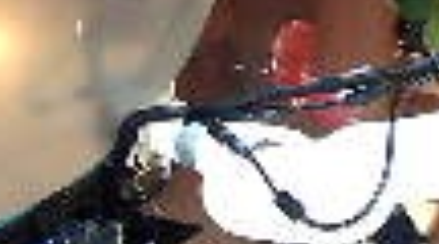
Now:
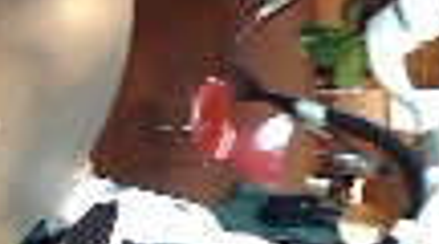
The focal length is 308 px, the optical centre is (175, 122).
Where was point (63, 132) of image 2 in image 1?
[152, 44]
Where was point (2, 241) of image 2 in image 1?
[76, 158]
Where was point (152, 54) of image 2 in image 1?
out of view
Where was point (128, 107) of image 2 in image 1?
[206, 44]
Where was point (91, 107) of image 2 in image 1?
[184, 21]
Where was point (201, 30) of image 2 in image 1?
out of view
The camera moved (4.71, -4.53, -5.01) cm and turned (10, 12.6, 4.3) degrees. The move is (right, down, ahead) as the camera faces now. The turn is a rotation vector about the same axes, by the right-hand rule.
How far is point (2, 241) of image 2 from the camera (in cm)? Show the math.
In image 1: (76, 158)
Lens distortion: too large to triangulate
Estimated depth ≈ 40.0 cm
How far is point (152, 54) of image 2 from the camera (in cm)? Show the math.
In image 1: out of view, so can't triangulate
Estimated depth ≈ 184.2 cm
